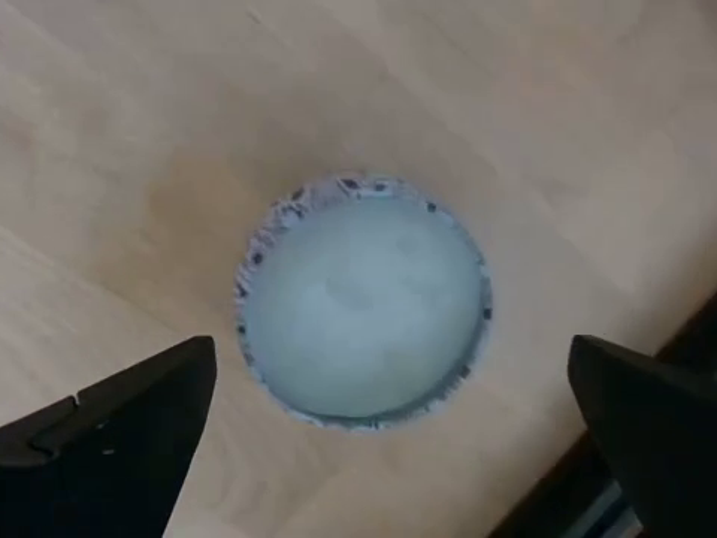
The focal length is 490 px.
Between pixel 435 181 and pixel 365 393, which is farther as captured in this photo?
pixel 435 181

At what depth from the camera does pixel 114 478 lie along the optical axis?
0.223ft

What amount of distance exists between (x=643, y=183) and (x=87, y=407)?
0.16 m

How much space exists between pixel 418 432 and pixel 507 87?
113 millimetres

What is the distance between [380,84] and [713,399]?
0.341ft

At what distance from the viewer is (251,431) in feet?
0.50

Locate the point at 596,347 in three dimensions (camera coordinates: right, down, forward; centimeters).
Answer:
(4.8, 1.6, 9.9)

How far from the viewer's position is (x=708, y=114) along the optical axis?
0.505 feet

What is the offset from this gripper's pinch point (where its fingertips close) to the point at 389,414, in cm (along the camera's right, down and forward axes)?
(0.1, 1.8, 1.4)

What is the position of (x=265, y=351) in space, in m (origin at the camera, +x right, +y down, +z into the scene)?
(-0.022, 0.019, 0.113)

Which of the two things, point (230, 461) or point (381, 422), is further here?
point (230, 461)

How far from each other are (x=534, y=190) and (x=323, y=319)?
81 mm

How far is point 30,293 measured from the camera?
13.1 cm

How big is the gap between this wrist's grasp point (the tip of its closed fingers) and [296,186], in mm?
56

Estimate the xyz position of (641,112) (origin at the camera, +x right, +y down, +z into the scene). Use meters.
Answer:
(0.086, -0.048, 0.150)

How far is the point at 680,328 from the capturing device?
173 millimetres

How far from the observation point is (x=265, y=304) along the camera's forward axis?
0.360ft

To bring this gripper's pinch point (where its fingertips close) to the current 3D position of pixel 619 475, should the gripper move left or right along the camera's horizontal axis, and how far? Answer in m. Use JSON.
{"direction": "right", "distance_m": 0.042}

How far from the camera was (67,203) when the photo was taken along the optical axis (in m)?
0.13

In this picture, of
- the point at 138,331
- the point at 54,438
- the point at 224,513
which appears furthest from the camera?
the point at 224,513

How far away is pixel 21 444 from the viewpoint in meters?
0.06

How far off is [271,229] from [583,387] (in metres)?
0.07

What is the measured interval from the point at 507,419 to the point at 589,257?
0.202 feet

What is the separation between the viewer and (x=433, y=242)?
0.11 m

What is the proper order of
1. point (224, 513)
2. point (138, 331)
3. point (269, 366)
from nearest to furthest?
point (269, 366) → point (138, 331) → point (224, 513)

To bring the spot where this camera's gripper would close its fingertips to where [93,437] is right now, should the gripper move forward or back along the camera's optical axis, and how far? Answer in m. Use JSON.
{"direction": "back", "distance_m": 0.046}

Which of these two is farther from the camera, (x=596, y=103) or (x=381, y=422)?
(x=596, y=103)
